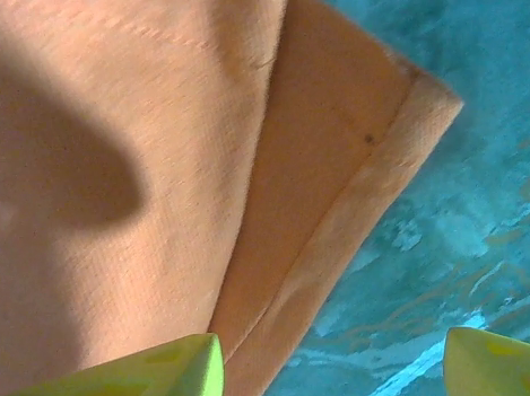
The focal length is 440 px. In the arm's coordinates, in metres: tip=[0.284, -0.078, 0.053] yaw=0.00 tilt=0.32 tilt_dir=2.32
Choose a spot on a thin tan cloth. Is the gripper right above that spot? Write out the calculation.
Thin tan cloth: pixel (192, 140)
Spot straight below the gripper: (361, 276)
Gap right in the picture ≈ -0.045 m
Gap up in the picture ≈ 0.041 m
Picture right, in the arm's axes = (cos(yaw), sin(yaw)) = (cos(0.00), sin(0.00)) = (1.000, 0.000)
Picture up, in the arm's axes = (-sin(yaw), cos(yaw)) = (0.000, 1.000)
Move = gap right * picture right + gap up * picture up = -0.045 * (1.000, 0.000) + 0.041 * (0.000, 1.000) = (-0.045, 0.041) m
Goal = tip + move = (0.284, -0.078) + (-0.045, 0.041) = (0.239, -0.037) m
Distance to move = sqrt((-0.045)^2 + 0.041^2) = 0.061 m
Lined up (within 0.02 m)? 0.061 >= 0.02, so no
